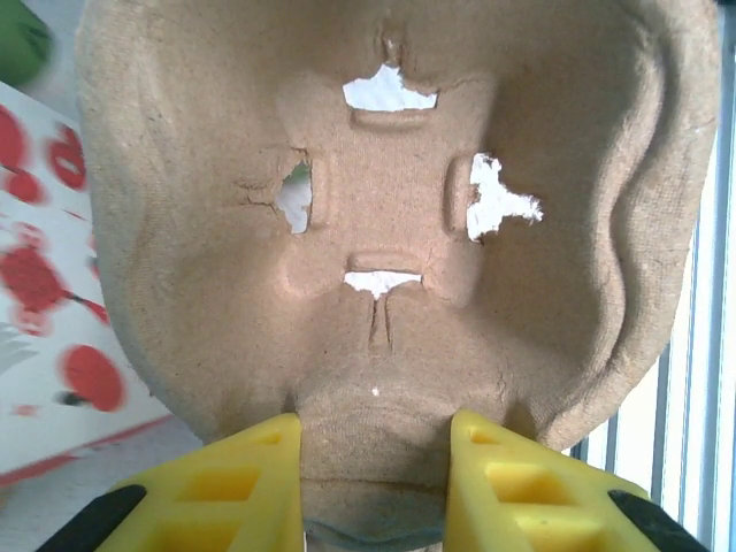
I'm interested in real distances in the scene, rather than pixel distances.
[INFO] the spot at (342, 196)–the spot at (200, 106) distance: 42 mm
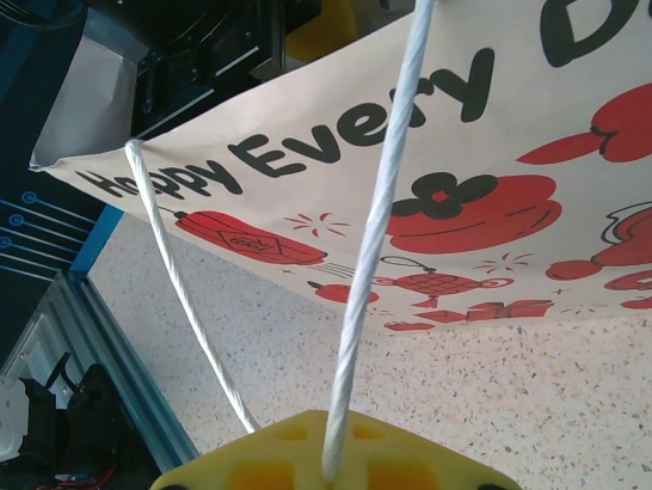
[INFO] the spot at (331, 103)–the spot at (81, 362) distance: 607 mm
